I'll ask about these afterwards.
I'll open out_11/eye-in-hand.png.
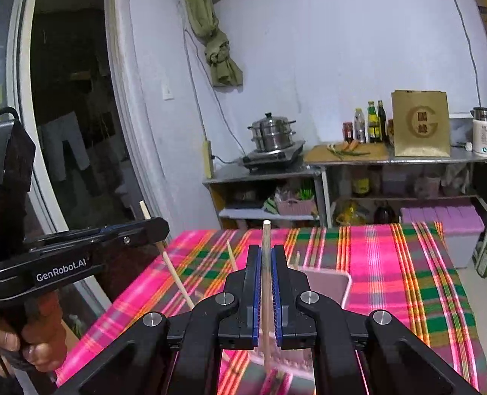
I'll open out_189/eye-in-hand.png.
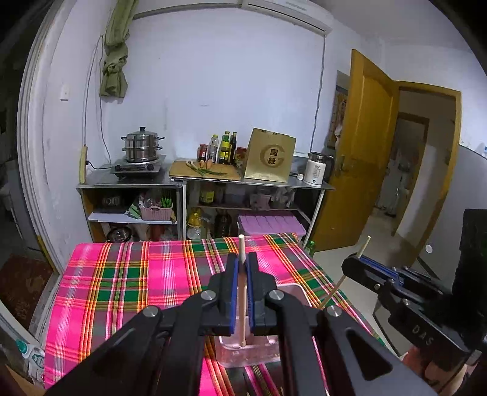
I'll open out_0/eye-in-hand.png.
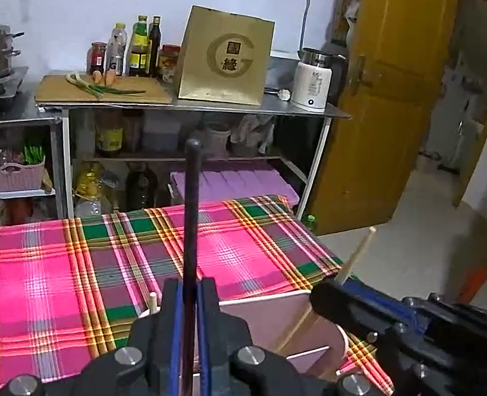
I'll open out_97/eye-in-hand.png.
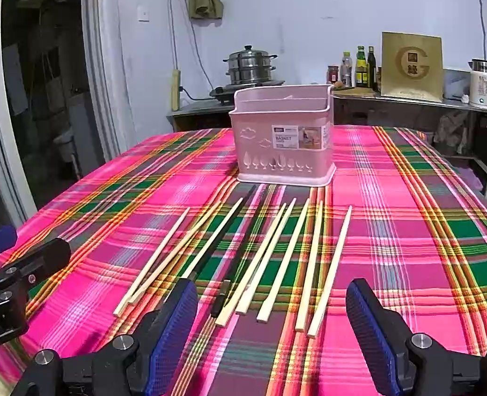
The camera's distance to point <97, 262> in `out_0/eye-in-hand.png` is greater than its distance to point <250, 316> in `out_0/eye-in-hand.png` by 0.6 ft.
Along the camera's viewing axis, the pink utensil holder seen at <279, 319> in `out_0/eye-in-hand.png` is 0.9 ft out.
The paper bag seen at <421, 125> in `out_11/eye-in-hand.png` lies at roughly 2.6 ft from the camera.
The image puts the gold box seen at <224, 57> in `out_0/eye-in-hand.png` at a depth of 3.4 ft.
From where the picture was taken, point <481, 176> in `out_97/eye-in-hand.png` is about 3.8 ft away.
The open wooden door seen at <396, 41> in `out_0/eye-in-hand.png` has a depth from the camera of 4.5 ft.
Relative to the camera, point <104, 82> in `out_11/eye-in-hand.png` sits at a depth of 7.5 ft.
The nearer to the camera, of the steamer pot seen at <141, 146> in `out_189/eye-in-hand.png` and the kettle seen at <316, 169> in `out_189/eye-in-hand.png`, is the steamer pot.
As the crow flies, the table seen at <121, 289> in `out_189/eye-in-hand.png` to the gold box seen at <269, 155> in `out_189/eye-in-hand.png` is 3.3 ft.
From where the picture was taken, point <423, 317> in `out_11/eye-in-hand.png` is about 0.8 ft away.
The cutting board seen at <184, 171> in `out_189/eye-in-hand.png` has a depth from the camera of 3.6 ft.
